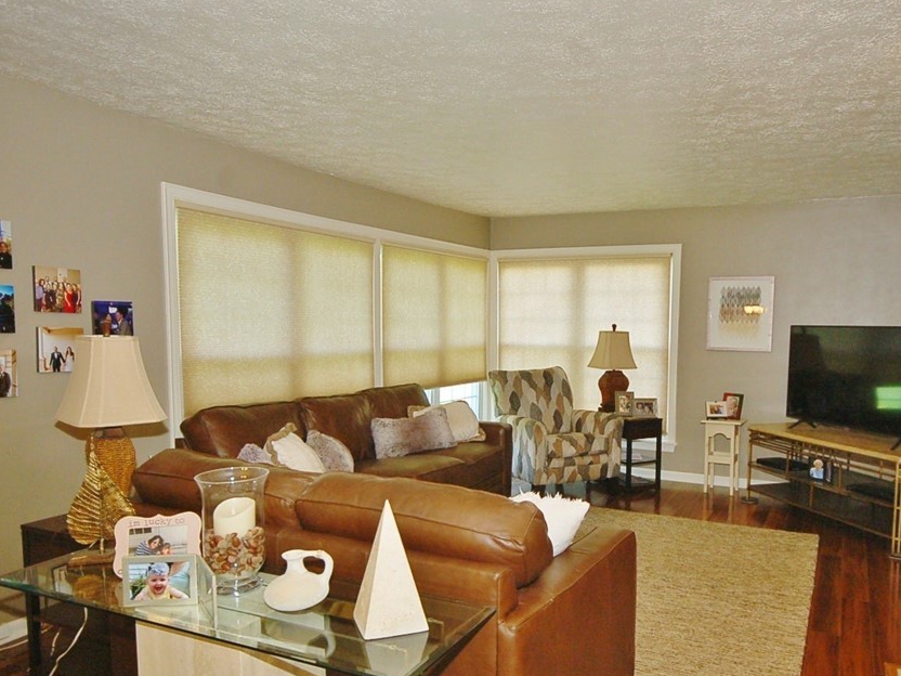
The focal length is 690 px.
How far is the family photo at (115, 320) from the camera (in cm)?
339.2
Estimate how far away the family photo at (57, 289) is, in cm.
314.2
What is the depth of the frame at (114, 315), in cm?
339.2
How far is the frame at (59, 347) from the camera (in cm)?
317.0
